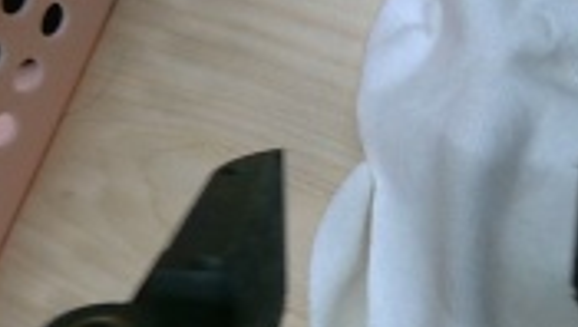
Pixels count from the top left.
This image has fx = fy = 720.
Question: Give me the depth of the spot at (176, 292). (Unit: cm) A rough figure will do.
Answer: Its depth is about 7 centimetres.

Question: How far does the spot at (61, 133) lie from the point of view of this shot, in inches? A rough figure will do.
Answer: About 8 inches from the camera.

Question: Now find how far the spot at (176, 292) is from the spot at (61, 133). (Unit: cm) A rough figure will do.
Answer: Close to 14 centimetres.

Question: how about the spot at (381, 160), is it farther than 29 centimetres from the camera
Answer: No

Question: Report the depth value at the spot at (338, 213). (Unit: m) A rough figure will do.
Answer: Looks like 0.17 metres.

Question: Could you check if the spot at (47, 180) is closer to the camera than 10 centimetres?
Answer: No

